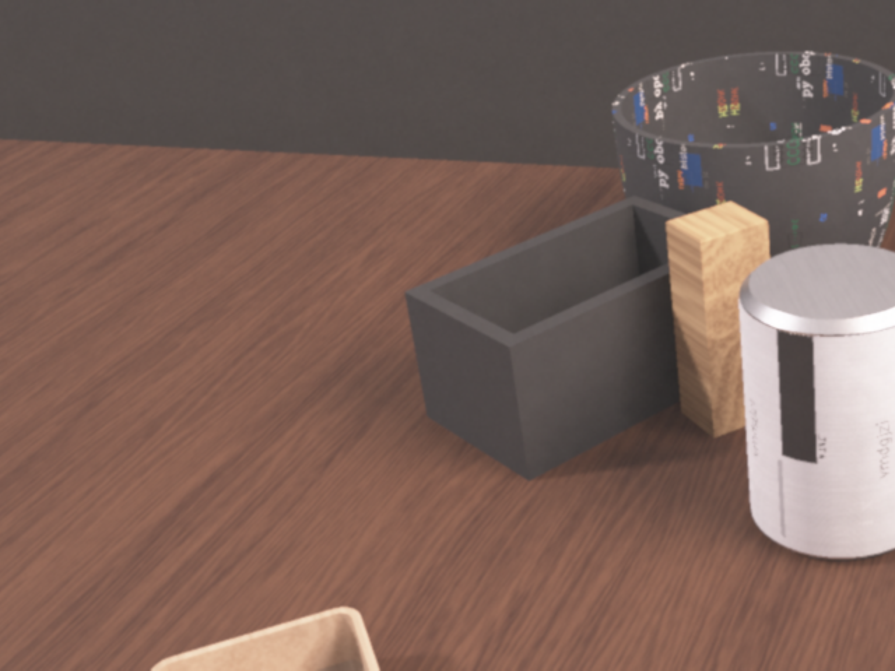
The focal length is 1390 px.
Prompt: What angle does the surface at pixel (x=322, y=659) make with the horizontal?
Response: 89°

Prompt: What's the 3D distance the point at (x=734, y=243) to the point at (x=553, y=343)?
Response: 9.1 cm

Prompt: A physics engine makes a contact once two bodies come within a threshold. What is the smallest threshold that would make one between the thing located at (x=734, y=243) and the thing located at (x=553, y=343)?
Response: 0.9 cm

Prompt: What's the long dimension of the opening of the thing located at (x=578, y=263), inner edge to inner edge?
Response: 12.9 cm

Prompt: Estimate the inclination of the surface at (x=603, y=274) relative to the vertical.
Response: 0°

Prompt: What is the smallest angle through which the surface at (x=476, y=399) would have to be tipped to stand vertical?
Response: 0°

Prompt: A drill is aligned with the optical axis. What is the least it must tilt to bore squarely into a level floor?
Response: 63°

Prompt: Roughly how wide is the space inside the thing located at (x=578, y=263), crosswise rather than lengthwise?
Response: 6.8 cm

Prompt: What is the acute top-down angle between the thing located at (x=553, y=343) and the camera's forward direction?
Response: 60°

